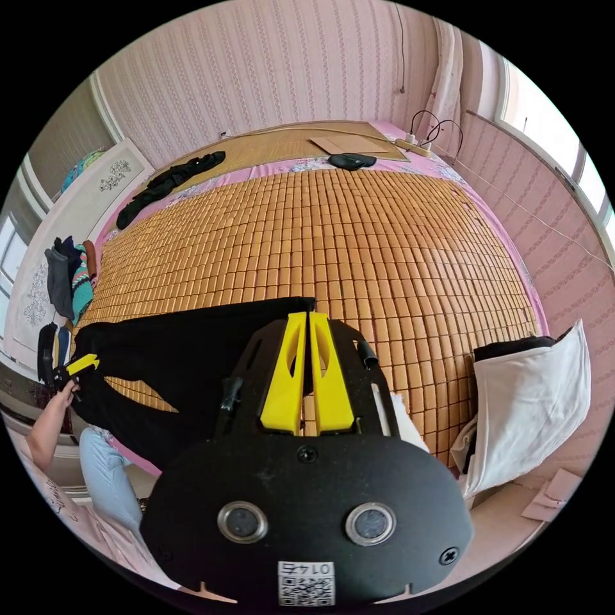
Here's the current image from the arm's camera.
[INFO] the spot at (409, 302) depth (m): 0.268
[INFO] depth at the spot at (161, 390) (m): 0.253
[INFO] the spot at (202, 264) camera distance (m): 0.350
